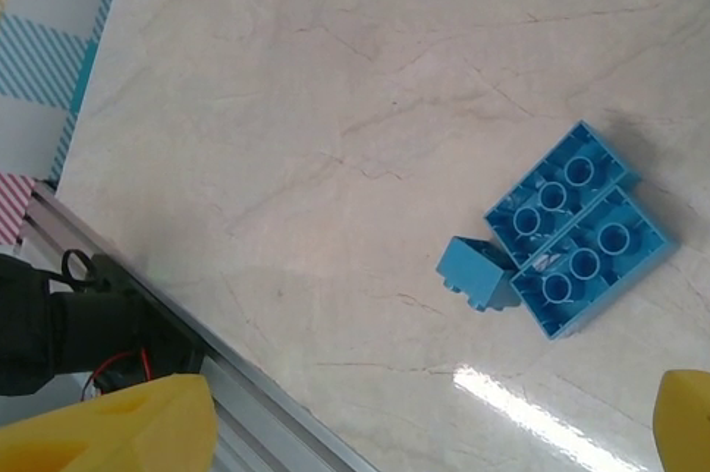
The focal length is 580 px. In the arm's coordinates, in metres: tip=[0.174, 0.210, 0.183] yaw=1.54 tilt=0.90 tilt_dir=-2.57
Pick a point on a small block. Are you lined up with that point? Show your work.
Small block: at (477, 273)
Where the gripper would land if lowered straight down: (684, 355)
Error right in the picture ≈ -0.076 m
Error up in the picture ≈ 0.036 m
Picture right, in the arm's axes = (cos(yaw), sin(yaw)) = (cos(1.54), sin(1.54)) = (0.031, 1.000)
Picture up, in the arm's axes = (-sin(yaw), cos(yaw)) = (-1.000, 0.031)
Move = error right × picture right + error up × picture up = -0.076 × (0.031, 1.000) + 0.036 × (-1.000, 0.031) = (-0.038, -0.075) m
New position = tip + move = (0.174, 0.210) + (-0.038, -0.075) = (0.136, 0.135) m
Distance to move = √((-0.038)² + (-0.075)²) = 0.084 m
Lined up (within 0.02 m)? 0.084 ≥ 0.02, so no
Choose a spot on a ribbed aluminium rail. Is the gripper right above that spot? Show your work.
Ribbed aluminium rail: at (241, 395)
Where the gripper would land if lowered straight down: (684, 355)
Error right in the picture ≈ -0.288 m
Error up in the picture ≈ -0.031 m
Picture right, in the arm's axes = (cos(yaw), sin(yaw)) = (cos(1.54), sin(1.54)) = (0.031, 1.000)
Picture up, in the arm's axes = (-sin(yaw), cos(yaw)) = (-1.000, 0.031)
Move = error right × picture right + error up × picture up = -0.288 × (0.031, 1.000) + (-0.031) × (-1.000, 0.031) = (0.022, -0.289) m
New position = tip + move = (0.174, 0.210) + (0.022, -0.289) = (0.196, -0.079) m
Distance to move = √(0.022² + (-0.289)²) = 0.290 m
Lined up (within 0.02 m)? 0.290 ≥ 0.02, so no
